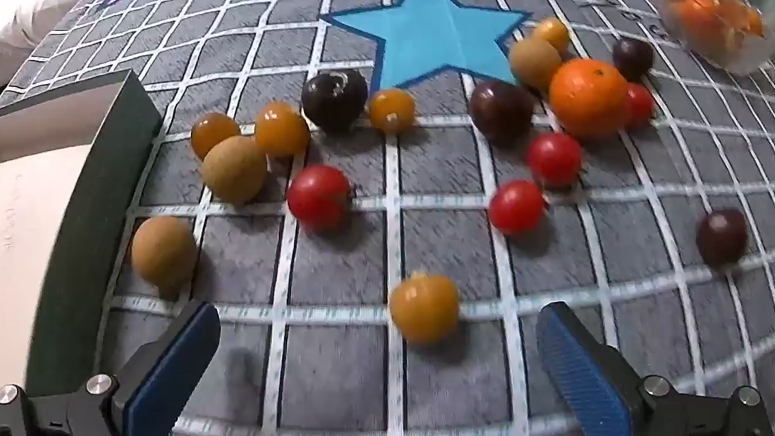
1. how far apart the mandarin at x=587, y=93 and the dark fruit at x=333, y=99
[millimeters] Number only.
107
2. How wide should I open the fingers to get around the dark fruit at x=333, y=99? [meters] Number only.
0.027
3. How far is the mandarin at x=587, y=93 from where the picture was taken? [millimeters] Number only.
139
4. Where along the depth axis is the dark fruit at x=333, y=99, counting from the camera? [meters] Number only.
0.151
